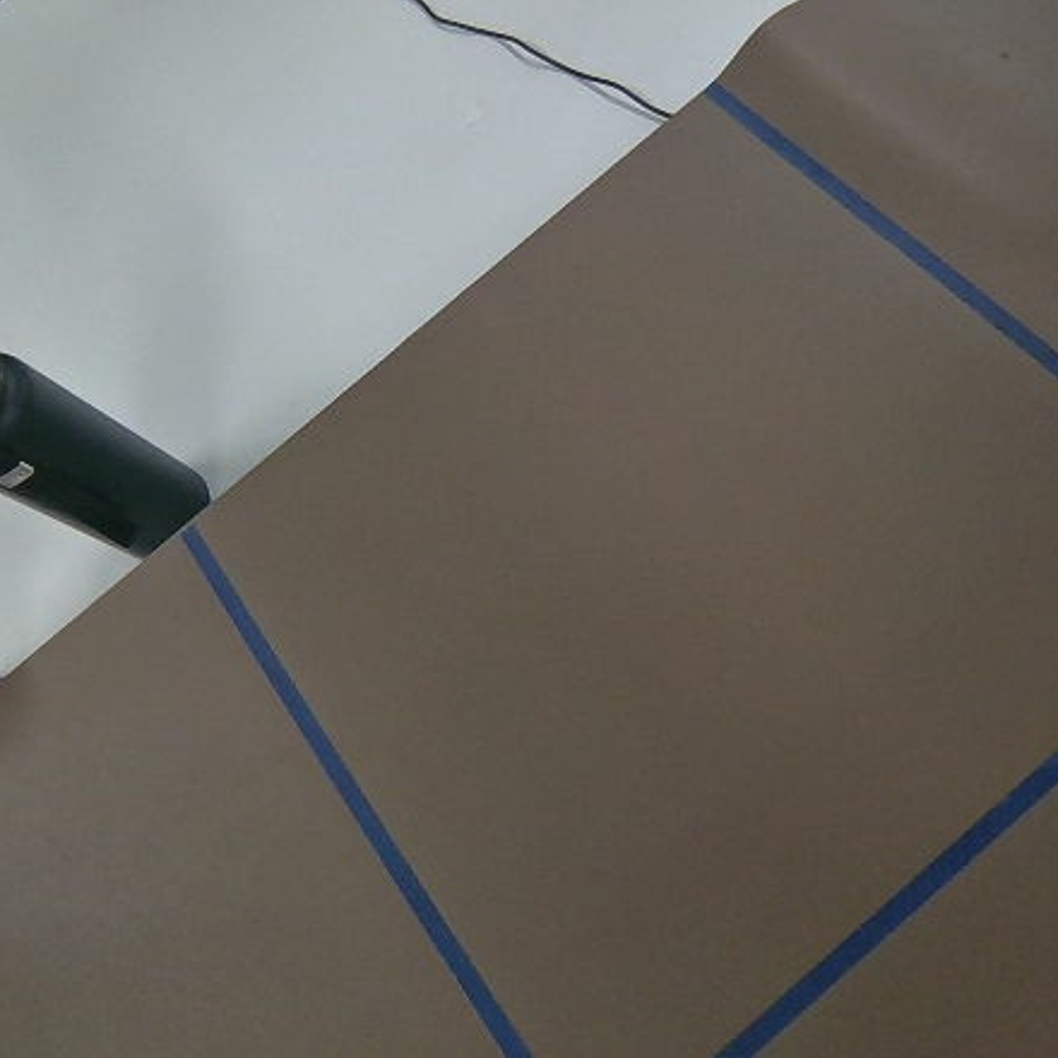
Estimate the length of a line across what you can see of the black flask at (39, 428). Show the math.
Actual span ≈ 6.7 cm
Edge pixels: (7, 493), (60, 388)
Span in pixels = √((60 − 7)² + (493 − 388)²) = 118 px
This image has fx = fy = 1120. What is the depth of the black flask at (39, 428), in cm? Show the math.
Distance = focal length × actual span / span in pixels = 1120 × 6.7 / 118 = 63.6 cm
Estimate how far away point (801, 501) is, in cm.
55.8
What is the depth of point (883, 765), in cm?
50.3
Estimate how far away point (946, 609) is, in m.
0.520
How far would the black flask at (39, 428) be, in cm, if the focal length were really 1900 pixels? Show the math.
Distance = focal length × actual span / span in pixels = 1900 × 6.7 / 118 = 107.9 cm
